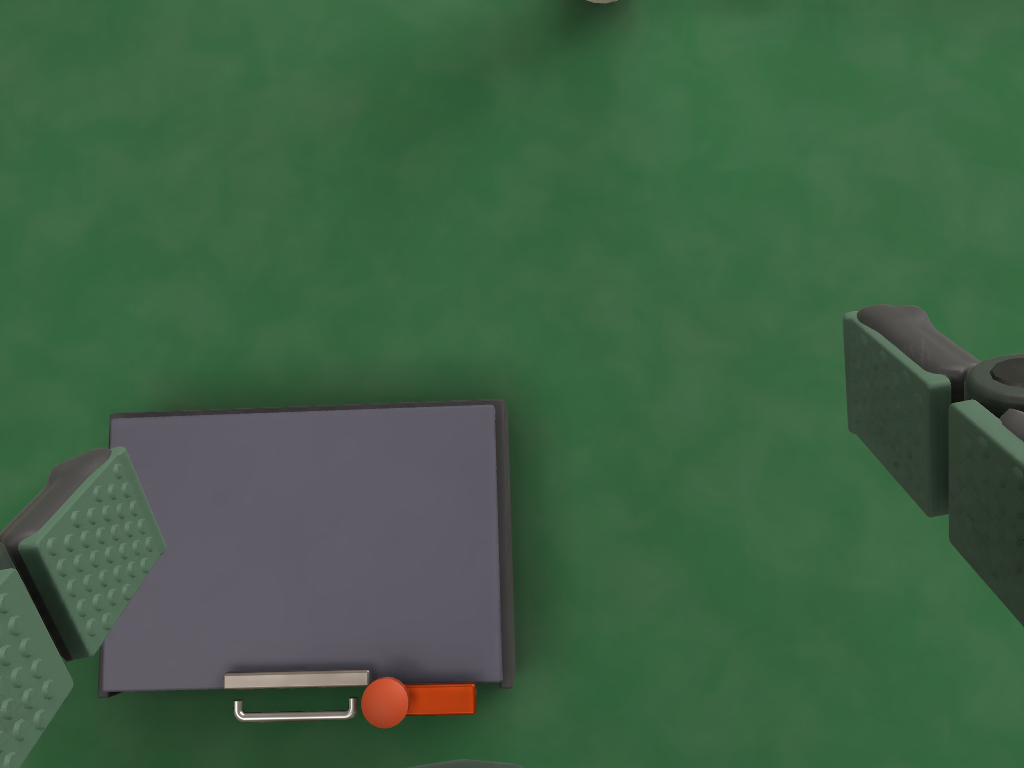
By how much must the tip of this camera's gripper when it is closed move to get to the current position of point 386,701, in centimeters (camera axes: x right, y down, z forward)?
(-6.8, 17.5, 34.2)

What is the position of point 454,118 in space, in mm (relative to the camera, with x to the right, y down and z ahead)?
(-43, -197, 654)

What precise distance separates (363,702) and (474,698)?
65mm

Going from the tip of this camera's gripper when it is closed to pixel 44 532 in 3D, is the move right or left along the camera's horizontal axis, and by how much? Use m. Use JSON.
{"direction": "left", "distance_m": 0.071}

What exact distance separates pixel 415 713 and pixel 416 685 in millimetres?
16

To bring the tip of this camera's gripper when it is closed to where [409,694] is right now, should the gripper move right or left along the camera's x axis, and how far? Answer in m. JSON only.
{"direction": "left", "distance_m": 0.056}

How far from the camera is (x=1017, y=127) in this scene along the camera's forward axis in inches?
24.94

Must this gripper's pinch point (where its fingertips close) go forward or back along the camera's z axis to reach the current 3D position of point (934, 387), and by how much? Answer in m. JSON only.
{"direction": "back", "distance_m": 0.040}

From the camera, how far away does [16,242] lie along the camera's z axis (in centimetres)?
65.5

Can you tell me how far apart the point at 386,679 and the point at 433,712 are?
0.112ft

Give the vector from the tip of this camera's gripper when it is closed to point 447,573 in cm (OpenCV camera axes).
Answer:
(-3.5, 10.7, 37.3)

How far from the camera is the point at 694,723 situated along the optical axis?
57.8 cm

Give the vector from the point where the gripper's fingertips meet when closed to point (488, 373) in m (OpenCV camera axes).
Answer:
(-0.012, -0.018, 0.450)

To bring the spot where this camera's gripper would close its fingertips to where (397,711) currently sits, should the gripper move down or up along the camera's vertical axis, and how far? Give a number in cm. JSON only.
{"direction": "down", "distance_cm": 18.0}

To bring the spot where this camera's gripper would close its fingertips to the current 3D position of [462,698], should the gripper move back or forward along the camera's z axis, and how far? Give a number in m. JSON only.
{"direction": "forward", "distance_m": 0.350}

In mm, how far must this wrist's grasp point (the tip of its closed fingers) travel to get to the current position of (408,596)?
396

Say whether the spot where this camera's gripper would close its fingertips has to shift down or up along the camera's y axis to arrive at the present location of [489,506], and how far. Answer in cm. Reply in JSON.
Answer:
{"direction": "down", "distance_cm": 6.6}

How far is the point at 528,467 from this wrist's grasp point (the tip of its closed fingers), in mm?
441

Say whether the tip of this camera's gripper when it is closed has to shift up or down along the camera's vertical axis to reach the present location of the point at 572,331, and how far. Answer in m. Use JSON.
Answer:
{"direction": "up", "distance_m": 0.047}

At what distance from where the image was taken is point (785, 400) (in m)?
0.610
